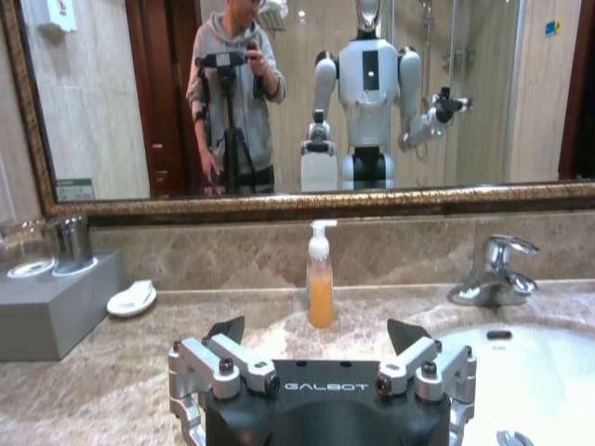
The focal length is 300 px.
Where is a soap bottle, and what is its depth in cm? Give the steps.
Position in the image: (321, 280)
Endpoints: (307, 273), (332, 274)
Apparent span = √((332 − 307)² + (274 − 273)²) = 25 px
Actual span ≈ 4.9 cm
Depth = focal length × actual span ÷ apparent span = 300 × 4.9 ÷ 25 = 58.8 cm
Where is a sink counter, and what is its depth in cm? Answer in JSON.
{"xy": [112, 391], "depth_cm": 48.3}
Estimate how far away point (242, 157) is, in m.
1.669
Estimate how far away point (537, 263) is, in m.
0.679
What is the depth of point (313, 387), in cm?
12.6
